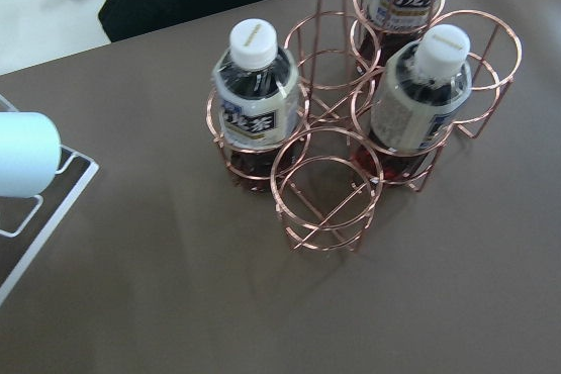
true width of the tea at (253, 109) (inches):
2.5
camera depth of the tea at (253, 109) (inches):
13.9
